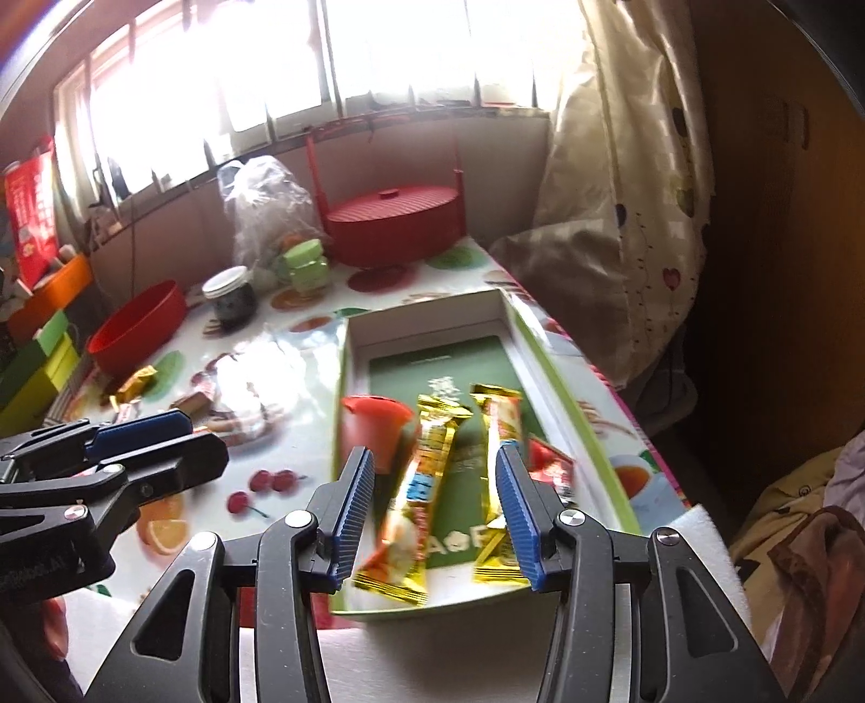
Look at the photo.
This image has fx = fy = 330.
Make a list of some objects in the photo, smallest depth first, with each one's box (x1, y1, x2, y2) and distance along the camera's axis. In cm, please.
- yellow snack packet: [474, 528, 529, 585], 14.1 cm
- yellow snack packet: [353, 395, 473, 605], 14.5 cm
- red candy wrapper: [529, 435, 576, 507], 16.9 cm
- red plastic cup: [341, 395, 415, 474], 20.2 cm
- yellow snack packet: [471, 384, 522, 529], 21.1 cm
- green white box: [331, 290, 640, 619], 30.3 cm
- green plastic container: [283, 238, 330, 295], 40.1 cm
- red plastic basket: [307, 134, 465, 268], 42.5 cm
- clear plastic bag: [218, 156, 323, 270], 42.6 cm
- white curtain: [491, 0, 714, 387], 51.1 cm

